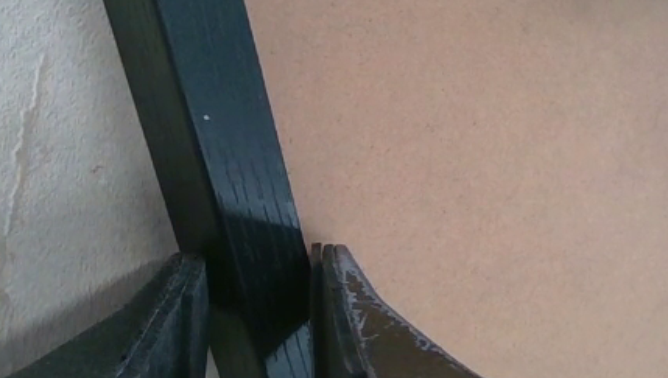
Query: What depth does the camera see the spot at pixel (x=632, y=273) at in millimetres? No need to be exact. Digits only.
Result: 253
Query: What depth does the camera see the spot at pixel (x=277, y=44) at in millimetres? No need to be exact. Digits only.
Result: 150
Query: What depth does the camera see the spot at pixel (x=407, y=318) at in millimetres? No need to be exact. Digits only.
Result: 186
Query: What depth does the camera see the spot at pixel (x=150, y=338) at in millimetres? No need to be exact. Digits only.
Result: 91
